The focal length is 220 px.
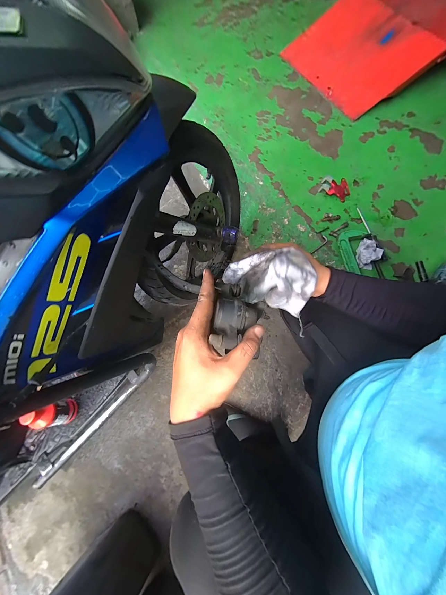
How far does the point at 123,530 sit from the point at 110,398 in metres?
0.459

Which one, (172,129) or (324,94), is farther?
(324,94)

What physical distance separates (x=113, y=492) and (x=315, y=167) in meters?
1.452

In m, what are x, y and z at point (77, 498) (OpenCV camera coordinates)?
(-0.528, 0.730, 0.784)

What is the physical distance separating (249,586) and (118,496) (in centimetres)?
83.5

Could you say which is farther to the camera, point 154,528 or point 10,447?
point 154,528

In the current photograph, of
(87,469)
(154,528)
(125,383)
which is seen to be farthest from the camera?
(87,469)

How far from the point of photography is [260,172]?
897 mm

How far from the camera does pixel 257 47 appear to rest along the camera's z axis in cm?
115.6

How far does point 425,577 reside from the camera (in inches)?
5.18

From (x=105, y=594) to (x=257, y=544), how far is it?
67.1cm

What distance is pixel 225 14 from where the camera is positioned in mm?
1244

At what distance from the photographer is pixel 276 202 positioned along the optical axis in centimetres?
85.8

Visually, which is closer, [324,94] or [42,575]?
[42,575]

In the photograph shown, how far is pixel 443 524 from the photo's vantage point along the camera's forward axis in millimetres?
139

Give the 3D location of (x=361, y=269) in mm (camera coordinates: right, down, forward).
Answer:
(491, -100, 766)

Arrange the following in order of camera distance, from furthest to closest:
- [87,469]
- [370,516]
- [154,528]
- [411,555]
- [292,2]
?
[292,2] → [87,469] → [154,528] → [370,516] → [411,555]

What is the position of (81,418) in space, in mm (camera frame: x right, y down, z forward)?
(-351, 298, 533)

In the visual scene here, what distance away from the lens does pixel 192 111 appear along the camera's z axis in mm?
1009

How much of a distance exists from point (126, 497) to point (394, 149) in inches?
68.99

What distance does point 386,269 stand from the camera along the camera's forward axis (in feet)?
2.520

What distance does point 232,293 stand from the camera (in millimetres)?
293

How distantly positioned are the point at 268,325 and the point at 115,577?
2.628 feet
